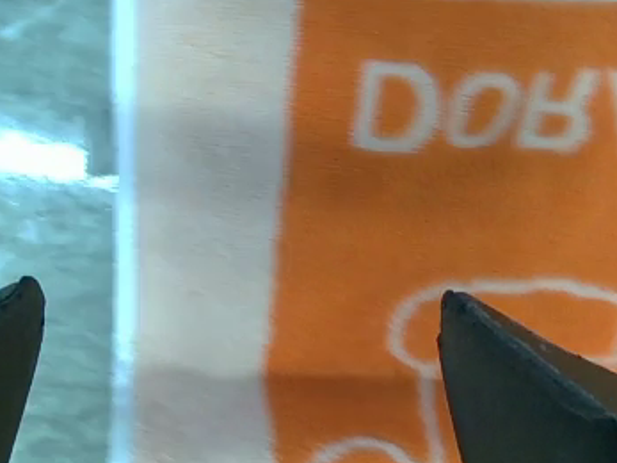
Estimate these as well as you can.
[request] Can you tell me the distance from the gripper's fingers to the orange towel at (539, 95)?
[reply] roughly 4.9 in
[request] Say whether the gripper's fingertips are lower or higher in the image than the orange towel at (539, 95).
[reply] lower
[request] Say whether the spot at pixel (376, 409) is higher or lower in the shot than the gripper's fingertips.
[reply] lower
